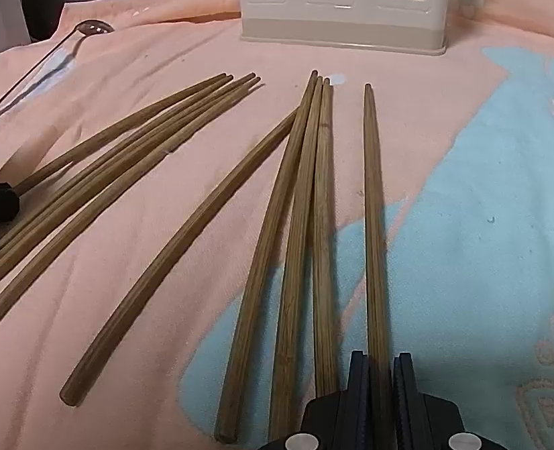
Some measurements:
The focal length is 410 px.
nearer item, the point at 159,223 vs the point at 398,83: The point at 159,223.
nearer item, the point at 45,377 vs the point at 410,382: The point at 410,382.
nearer item, the point at 266,280 vs the point at 245,428: The point at 245,428.
true distance the point at 266,280 to the point at 410,382: 2.9 inches.
the point at 235,233 depth from viewpoint: 7.0 inches.
dist the point at 245,428 to the point at 235,233: 3.3 inches.
